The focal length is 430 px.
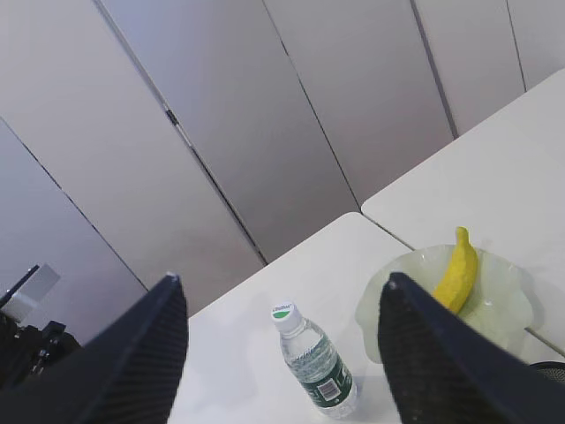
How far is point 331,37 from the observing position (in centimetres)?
132.7

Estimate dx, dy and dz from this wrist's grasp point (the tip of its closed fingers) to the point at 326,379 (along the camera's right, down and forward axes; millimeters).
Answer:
(53, 200, 410)

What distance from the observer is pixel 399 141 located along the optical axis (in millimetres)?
1536

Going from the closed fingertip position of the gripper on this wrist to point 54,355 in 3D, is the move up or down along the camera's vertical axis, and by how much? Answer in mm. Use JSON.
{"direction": "down", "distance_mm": 152}

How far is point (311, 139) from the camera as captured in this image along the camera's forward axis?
144.3 cm

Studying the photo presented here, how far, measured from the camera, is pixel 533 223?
0.68 metres

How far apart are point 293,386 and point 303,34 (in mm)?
1013

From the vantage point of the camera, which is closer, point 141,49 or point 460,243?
point 460,243

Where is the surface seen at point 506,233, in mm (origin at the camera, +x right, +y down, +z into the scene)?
(352, 62, 692)

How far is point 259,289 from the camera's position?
859 mm

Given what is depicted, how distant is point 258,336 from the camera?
29.76 inches

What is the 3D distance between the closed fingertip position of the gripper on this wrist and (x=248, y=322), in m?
0.71

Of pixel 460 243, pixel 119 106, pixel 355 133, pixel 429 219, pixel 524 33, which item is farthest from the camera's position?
pixel 355 133

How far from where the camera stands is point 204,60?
3.994 feet

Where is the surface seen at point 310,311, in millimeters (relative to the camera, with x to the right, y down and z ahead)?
(45, 200, 741)

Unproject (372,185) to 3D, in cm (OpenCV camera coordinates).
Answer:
(32.5, -3.1, 159.3)

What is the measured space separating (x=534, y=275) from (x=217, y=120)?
0.93m

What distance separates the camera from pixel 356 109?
57.12 inches

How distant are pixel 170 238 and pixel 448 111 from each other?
40.76 inches

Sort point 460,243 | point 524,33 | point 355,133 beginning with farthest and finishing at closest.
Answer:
point 355,133 > point 524,33 > point 460,243

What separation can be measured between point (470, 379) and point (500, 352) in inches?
0.51

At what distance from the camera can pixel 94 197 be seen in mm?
1249

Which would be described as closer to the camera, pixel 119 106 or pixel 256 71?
pixel 119 106

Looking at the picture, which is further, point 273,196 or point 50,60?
point 273,196

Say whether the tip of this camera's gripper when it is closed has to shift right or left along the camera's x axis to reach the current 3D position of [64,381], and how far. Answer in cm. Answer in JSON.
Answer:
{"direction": "left", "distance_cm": 3.5}

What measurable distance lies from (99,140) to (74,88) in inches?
5.76

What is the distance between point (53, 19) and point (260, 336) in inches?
35.35
